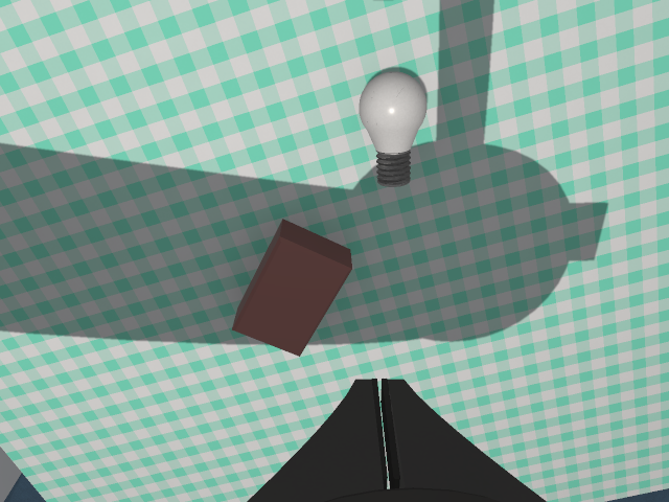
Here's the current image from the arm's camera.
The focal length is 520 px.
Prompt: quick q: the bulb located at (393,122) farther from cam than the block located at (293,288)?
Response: nope

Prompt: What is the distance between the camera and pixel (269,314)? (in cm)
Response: 23.0 centimeters or so.

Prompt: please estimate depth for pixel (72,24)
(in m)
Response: The depth is 0.196 meters.

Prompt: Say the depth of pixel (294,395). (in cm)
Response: About 28.0 centimeters from the camera.

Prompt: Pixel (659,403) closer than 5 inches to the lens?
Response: nope

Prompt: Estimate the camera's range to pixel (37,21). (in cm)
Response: It's roughly 19.5 centimeters from the lens.

